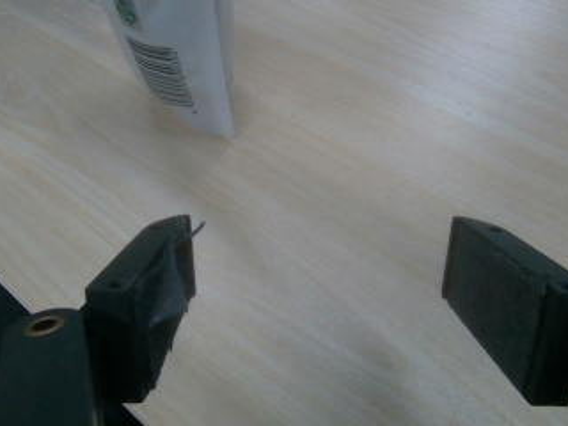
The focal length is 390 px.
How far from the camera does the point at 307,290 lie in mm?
138

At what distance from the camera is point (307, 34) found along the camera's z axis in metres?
0.232

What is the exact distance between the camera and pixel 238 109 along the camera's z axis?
0.638 feet

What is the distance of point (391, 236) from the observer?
0.497ft

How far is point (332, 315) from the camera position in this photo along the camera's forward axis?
0.133 m

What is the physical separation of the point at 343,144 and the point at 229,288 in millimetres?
87

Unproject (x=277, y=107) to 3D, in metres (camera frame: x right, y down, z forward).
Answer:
(-0.003, -0.053, 0.195)

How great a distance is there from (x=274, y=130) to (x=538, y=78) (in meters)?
0.153

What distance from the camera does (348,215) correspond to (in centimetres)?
15.7

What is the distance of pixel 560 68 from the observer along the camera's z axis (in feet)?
0.720

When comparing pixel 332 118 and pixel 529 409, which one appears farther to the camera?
pixel 332 118

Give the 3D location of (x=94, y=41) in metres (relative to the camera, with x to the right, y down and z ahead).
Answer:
(-0.111, -0.101, 0.225)

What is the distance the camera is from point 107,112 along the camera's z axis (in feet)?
0.636

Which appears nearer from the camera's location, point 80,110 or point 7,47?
point 80,110

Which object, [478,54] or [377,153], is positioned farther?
[478,54]

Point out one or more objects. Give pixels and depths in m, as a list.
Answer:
- pouch (174, 54): 0.149 m

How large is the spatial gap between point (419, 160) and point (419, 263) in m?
0.055

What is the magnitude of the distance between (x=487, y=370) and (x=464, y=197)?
0.072 meters
